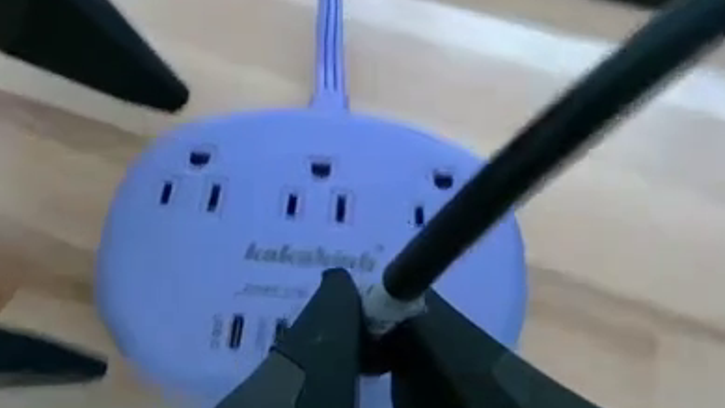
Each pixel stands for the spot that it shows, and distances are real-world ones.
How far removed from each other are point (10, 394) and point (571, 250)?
0.148m

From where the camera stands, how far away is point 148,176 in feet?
0.466

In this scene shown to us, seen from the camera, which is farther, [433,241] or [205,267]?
[205,267]

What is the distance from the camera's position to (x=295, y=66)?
20.0cm

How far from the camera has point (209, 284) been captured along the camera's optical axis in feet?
0.421

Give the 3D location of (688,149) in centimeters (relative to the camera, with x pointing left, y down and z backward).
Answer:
(-10.2, -1.7, -19.7)

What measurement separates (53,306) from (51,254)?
15mm

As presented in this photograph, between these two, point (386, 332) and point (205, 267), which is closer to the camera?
point (386, 332)

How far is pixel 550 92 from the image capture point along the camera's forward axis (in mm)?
205

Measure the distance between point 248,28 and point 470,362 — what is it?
0.164 m

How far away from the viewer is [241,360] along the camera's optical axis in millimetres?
124

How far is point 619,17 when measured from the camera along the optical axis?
0.230 meters

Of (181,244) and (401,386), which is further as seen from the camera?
(181,244)

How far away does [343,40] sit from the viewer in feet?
0.682

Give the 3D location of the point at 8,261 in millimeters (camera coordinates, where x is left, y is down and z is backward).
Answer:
(92, 15, -150)

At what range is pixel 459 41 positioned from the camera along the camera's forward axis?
0.213m

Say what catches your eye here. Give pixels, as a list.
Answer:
- black cable (565,127)

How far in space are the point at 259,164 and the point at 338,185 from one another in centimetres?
2.0
